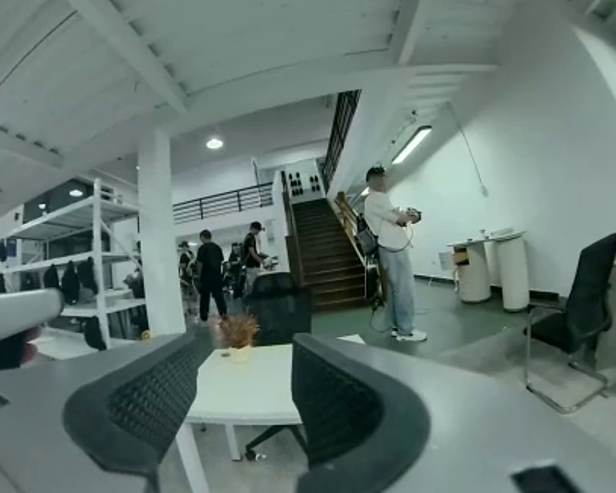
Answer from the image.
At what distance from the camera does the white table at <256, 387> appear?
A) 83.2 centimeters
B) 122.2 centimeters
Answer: A) 83.2 centimeters
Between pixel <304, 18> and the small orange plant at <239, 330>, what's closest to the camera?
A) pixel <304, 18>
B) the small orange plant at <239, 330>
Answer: B) the small orange plant at <239, 330>
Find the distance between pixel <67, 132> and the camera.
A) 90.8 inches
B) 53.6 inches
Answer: B) 53.6 inches
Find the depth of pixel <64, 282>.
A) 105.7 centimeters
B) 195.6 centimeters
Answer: A) 105.7 centimeters
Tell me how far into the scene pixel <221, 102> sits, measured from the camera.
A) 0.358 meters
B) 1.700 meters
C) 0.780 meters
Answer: B) 1.700 meters
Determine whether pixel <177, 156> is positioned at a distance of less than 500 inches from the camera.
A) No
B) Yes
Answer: B) Yes
